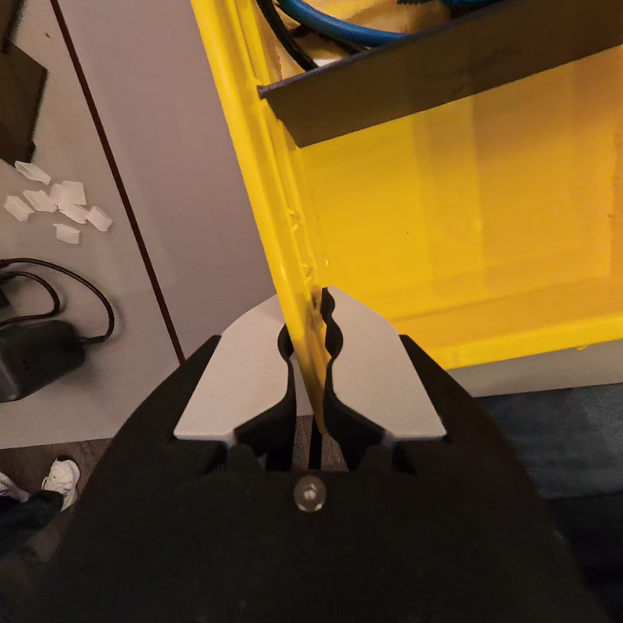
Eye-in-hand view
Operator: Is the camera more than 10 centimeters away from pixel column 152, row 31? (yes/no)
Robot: Yes
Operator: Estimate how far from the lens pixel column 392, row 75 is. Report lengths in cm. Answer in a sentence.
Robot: Pixel column 392, row 75 appears at a camera distance of 11.0 centimeters.
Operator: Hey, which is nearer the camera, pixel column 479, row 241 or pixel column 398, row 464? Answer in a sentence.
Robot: Measured from the camera, the closer of pixel column 479, row 241 and pixel column 398, row 464 is pixel column 398, row 464.
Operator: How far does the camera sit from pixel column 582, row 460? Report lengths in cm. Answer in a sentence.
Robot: Pixel column 582, row 460 lies at roughly 21.7 centimeters from the camera.
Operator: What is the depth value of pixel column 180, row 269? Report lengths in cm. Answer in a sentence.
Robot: The distance between the lens and pixel column 180, row 269 is 20.3 centimeters.
